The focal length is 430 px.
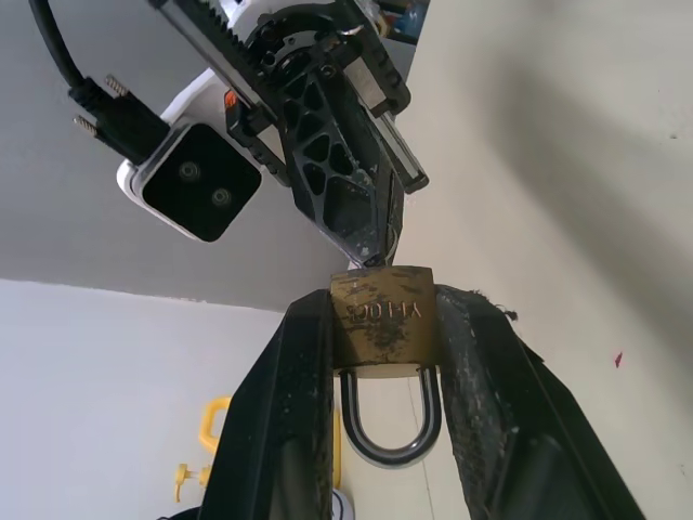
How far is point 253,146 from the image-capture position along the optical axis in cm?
15.2

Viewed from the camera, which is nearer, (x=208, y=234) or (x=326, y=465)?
(x=326, y=465)

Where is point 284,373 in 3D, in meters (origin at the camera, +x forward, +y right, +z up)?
(0.068, -0.010, -0.018)

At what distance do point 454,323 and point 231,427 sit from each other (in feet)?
0.15

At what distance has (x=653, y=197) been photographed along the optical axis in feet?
0.60

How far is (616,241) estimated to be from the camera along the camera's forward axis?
0.653 ft

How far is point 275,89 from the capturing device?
126 mm

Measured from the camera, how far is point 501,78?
326 mm

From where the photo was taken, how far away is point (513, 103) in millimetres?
306

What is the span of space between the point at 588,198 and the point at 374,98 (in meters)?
0.14

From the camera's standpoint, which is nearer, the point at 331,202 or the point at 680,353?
the point at 331,202

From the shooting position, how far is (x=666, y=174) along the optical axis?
6.99 inches

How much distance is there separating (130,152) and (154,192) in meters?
0.02

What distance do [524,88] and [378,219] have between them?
0.816 ft

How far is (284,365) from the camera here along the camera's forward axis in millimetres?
70

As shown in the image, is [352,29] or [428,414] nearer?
[428,414]

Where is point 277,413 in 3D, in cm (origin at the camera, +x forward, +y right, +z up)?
(6.1, -1.0, -2.2)

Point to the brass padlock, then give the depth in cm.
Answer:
(383, 317), 8.9 cm
